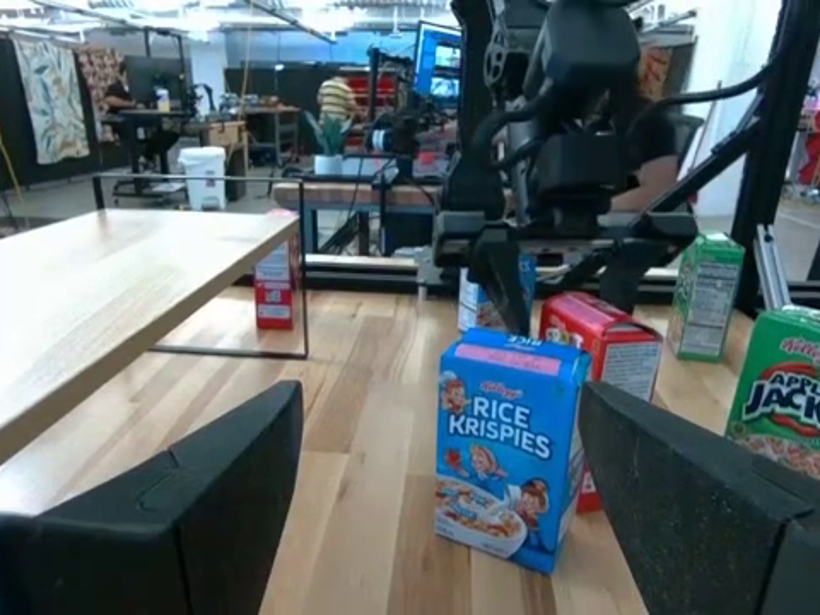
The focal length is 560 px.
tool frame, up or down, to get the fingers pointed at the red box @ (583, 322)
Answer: Down.
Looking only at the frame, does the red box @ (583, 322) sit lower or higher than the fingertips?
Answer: Higher.
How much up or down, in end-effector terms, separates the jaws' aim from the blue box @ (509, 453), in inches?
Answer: 4.6 inches down.
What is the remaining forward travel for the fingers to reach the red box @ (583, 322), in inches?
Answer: 8.3 inches.
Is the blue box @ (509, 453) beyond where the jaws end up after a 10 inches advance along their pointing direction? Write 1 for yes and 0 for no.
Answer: 0
